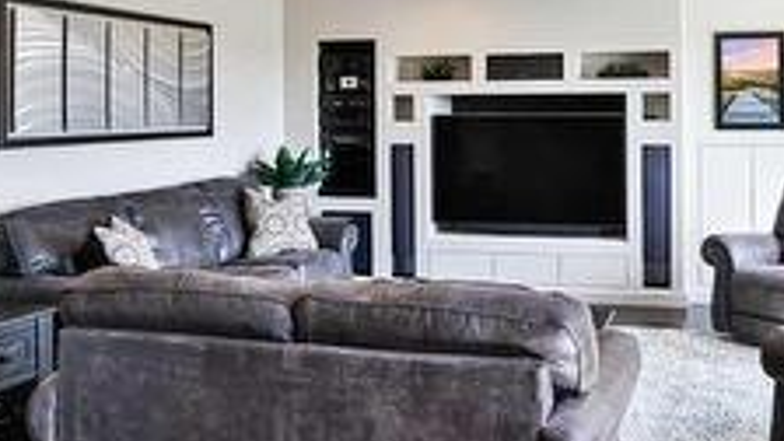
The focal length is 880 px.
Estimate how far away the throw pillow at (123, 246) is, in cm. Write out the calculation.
Opposite edges: (94, 227), (161, 266)
Physical size ≈ 37.5 cm
Size in the image = √((161 - 94)² + (266 - 227)²) = 78 px
Depth = focal length · physical size / size in the image = 880 · 37.5 / 78 = 423.1 cm
